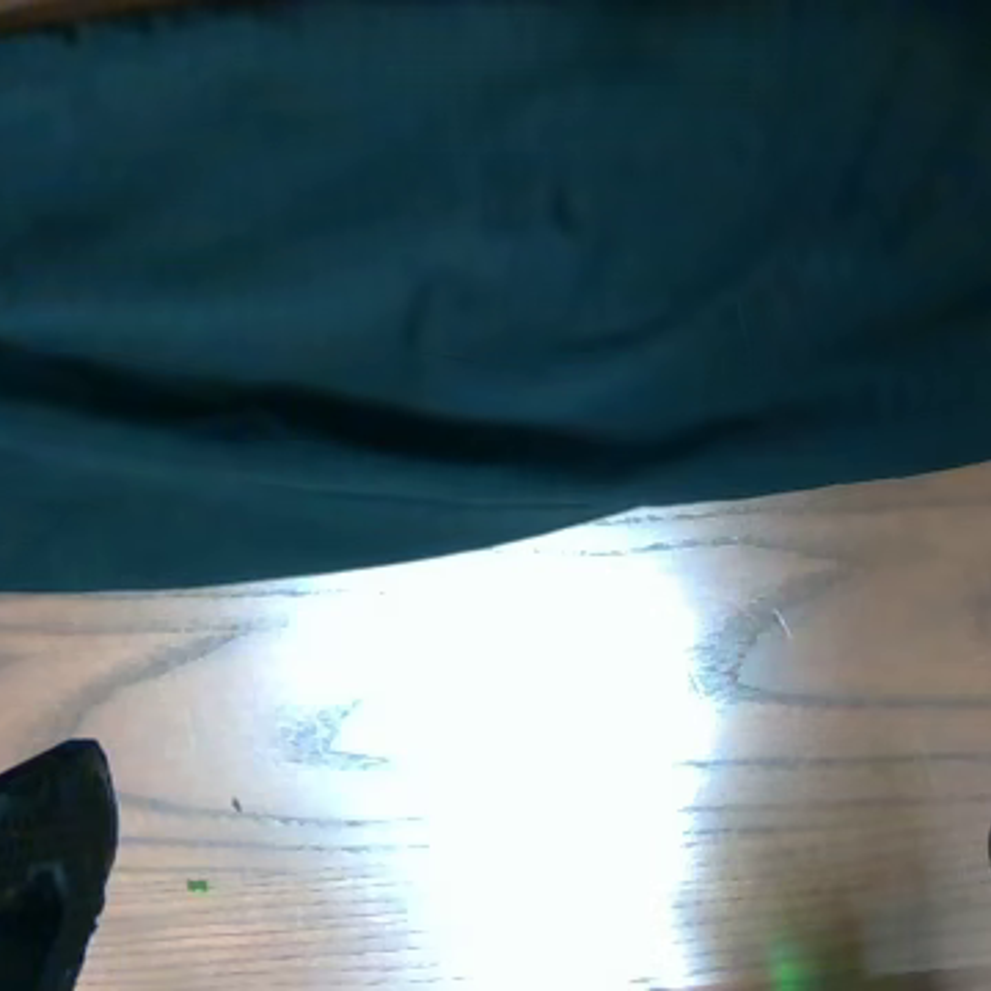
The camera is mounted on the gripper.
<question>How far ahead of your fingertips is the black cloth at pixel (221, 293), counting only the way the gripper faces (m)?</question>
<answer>It's 0.181m.</answer>
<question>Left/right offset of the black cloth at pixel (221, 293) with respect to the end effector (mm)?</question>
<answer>Estimate: 95mm left.</answer>
